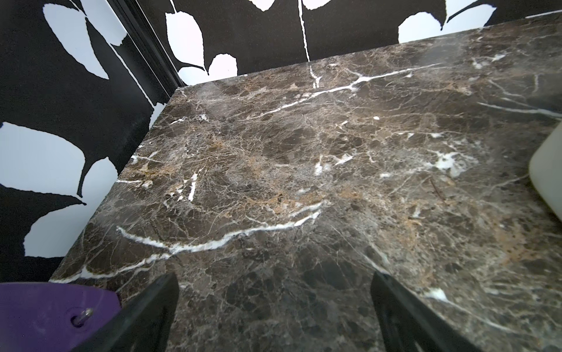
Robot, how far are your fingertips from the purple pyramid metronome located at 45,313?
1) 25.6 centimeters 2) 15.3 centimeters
2) 15.3 centimeters
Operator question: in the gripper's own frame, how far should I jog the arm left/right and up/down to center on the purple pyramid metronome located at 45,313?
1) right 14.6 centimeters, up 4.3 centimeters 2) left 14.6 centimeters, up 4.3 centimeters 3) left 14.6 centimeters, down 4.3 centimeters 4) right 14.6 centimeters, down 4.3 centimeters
3) left 14.6 centimeters, down 4.3 centimeters
